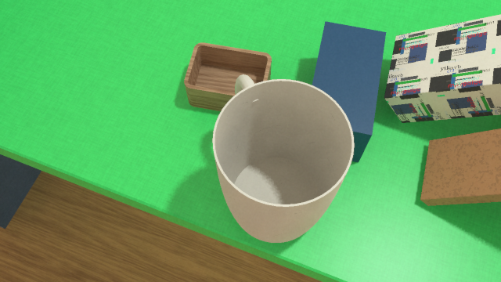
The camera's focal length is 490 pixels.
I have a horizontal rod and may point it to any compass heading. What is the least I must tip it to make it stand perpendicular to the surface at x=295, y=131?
4 deg
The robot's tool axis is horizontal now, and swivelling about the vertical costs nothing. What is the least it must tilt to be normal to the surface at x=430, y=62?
54 deg
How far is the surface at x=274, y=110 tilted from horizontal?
89 deg
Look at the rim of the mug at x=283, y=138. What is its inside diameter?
0.09 meters
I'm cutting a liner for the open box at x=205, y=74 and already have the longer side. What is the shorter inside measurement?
0.05 meters
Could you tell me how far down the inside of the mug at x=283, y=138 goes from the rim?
0.12 meters
